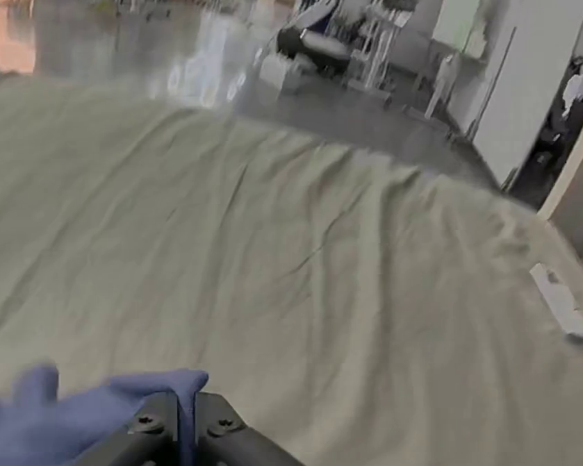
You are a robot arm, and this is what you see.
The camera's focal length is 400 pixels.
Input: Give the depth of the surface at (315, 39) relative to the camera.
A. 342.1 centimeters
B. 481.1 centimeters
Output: A.
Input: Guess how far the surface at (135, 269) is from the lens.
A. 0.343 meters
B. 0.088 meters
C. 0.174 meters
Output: A.
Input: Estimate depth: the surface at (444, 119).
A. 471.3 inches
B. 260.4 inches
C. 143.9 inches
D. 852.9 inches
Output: C.
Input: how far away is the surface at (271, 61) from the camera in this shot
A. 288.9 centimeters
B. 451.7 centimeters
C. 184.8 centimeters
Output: A.
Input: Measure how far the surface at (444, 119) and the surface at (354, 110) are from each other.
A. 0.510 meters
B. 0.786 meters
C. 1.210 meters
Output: C.
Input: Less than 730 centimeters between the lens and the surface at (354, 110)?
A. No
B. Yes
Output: B.
